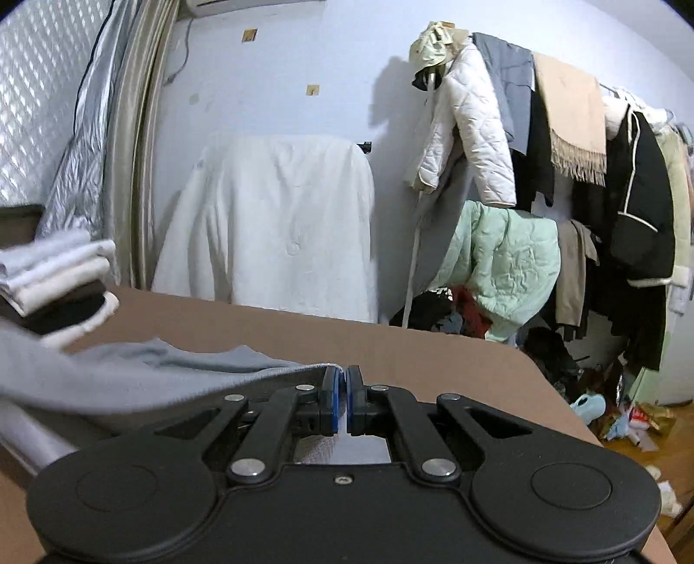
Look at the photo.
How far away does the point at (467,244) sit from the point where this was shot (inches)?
About 43.0 in.
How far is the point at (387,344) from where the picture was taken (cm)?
76.3 cm from the camera.
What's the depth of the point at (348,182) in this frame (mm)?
1044 mm.
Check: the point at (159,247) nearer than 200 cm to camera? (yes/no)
yes
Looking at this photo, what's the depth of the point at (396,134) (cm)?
The point at (396,134) sits about 125.0 cm away.
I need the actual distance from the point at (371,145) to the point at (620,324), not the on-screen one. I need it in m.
I'd say 1.348 m.
